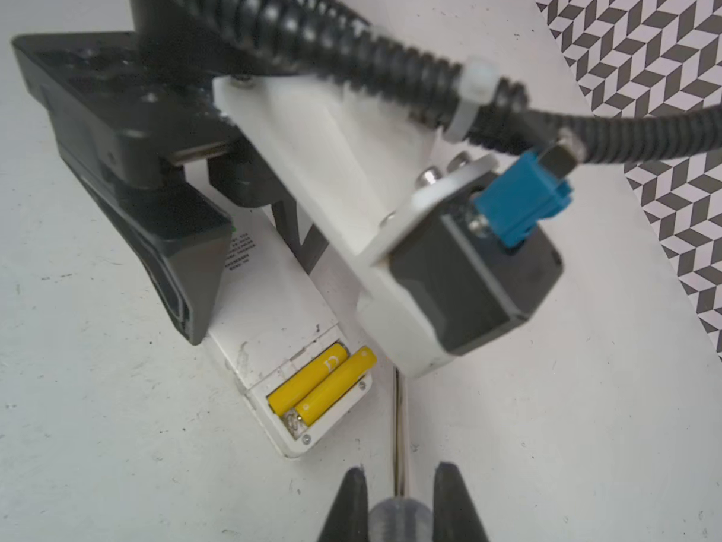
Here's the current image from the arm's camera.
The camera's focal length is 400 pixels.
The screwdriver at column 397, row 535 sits 7.6 centimeters from the camera.
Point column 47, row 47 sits 11.7 centimeters from the camera.
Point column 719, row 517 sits 34.4 centimeters from the camera.
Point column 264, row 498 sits 19.4 centimeters from the camera.
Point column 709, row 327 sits 46.7 centimeters from the camera.
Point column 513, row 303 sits 8.1 centimeters from the camera.
